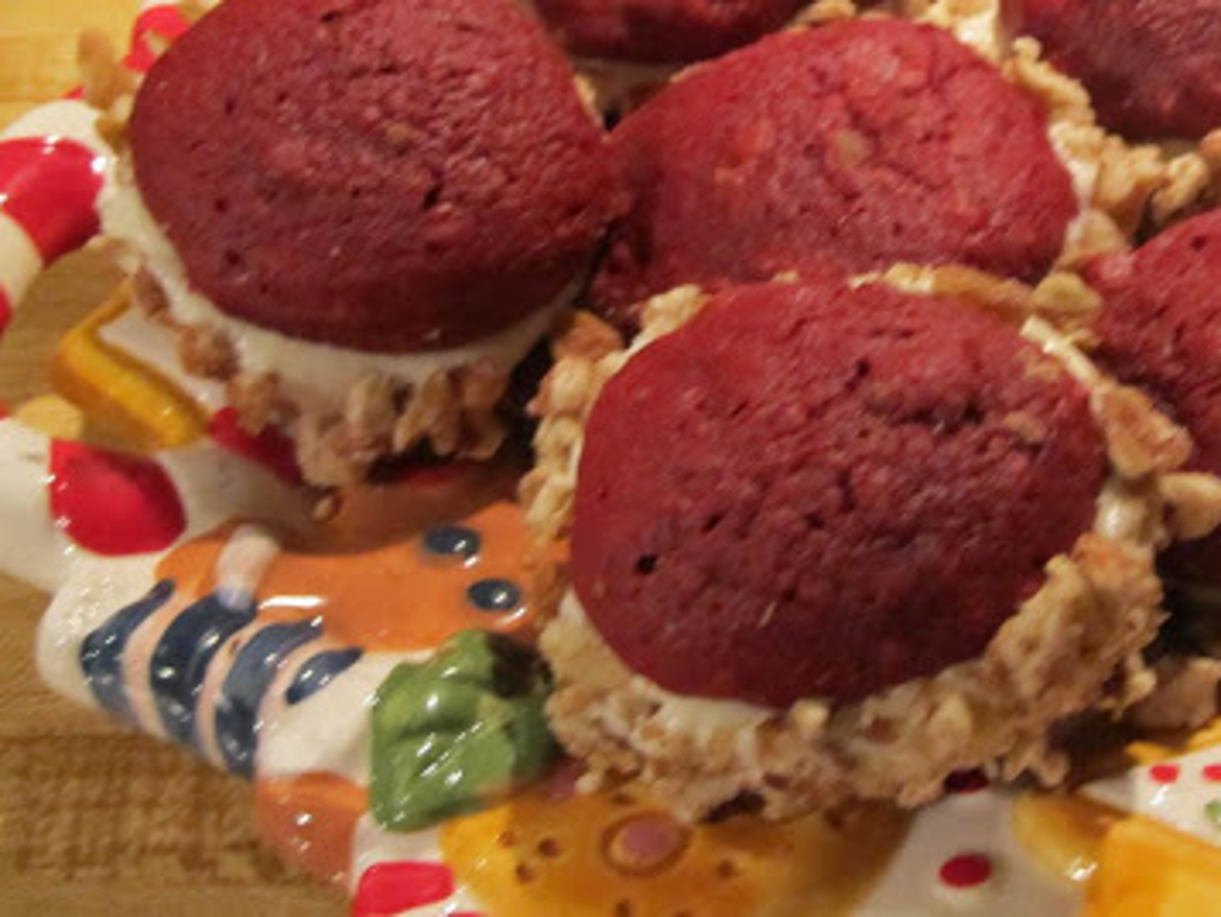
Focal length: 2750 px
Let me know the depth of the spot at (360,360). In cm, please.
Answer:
34.6 cm
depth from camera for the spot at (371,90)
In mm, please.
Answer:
338 mm
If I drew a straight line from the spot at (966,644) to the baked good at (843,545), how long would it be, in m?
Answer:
0.017 m
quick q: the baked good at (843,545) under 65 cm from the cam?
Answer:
Yes
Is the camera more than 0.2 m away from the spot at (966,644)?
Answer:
Yes
